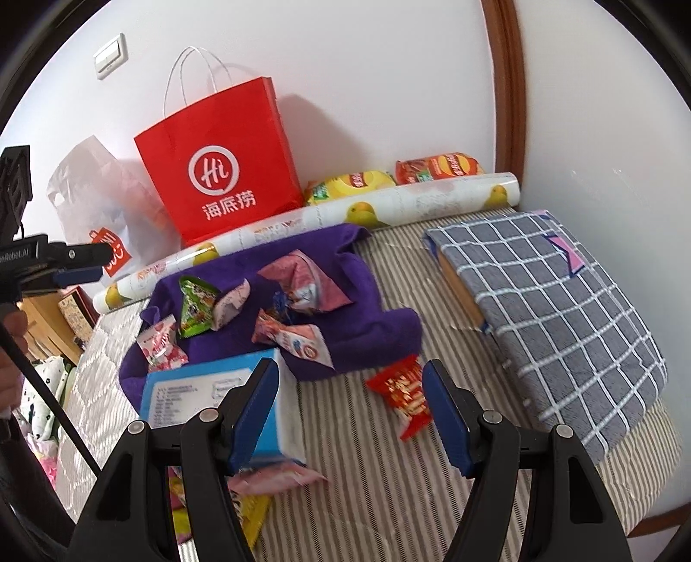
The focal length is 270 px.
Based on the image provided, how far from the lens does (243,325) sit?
1.012ft

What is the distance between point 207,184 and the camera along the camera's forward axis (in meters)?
0.351

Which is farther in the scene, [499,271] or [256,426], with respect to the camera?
[499,271]

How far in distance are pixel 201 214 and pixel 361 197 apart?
0.268 meters

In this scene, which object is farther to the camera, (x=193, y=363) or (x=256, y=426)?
(x=193, y=363)

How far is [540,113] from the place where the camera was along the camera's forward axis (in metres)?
0.344

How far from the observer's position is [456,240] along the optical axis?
309 millimetres

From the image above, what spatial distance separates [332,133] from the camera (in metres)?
0.449

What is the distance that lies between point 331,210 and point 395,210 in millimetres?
96

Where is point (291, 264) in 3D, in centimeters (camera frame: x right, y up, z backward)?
(-6.0, 3.0, -26.6)

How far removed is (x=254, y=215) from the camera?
0.406 meters

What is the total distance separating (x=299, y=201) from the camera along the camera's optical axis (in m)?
0.425

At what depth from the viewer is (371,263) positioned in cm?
36.4

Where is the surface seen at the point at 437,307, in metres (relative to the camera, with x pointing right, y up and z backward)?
(0.099, -0.015, -0.292)

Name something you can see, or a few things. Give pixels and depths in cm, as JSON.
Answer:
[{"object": "striped mattress", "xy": [388, 475], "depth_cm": 17.6}, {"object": "red foil candy packet", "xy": [404, 394], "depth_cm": 20.6}]

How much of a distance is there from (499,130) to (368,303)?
53.8 centimetres

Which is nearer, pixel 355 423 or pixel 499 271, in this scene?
pixel 355 423

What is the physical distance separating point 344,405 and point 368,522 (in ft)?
0.365
